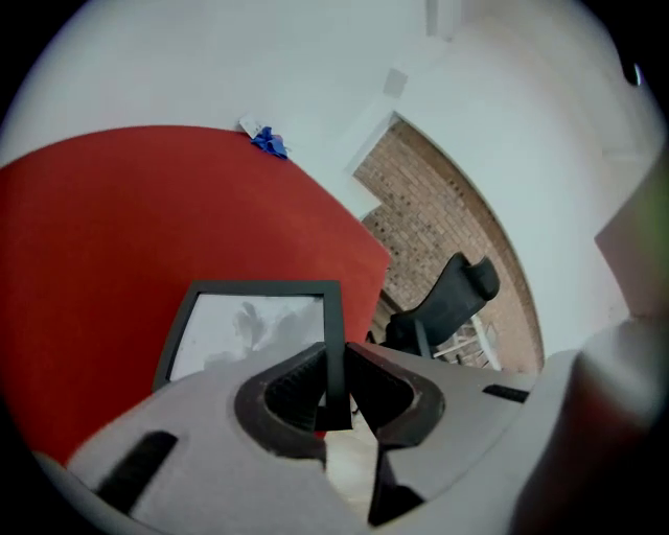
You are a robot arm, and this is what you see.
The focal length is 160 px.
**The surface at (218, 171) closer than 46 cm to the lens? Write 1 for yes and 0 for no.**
1

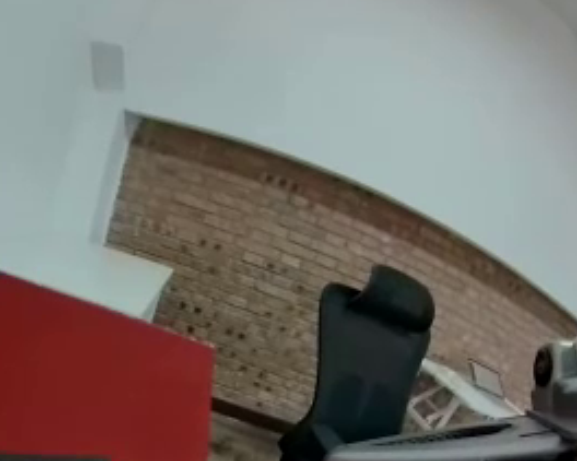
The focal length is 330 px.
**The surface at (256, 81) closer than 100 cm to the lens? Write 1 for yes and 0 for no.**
0

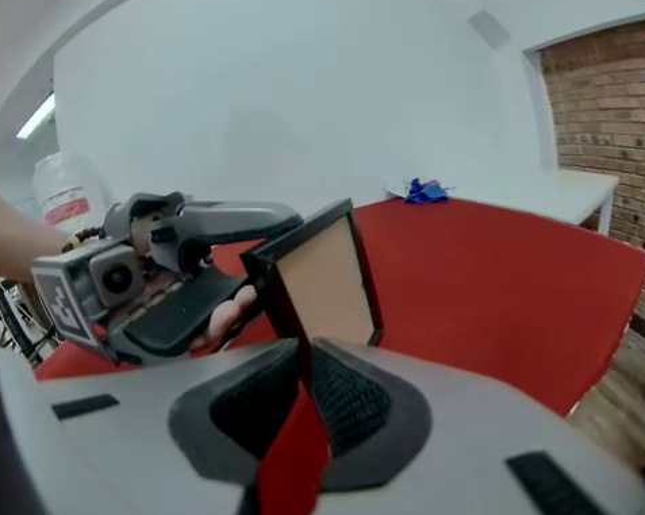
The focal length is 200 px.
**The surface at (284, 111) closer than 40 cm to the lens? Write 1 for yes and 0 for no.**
0

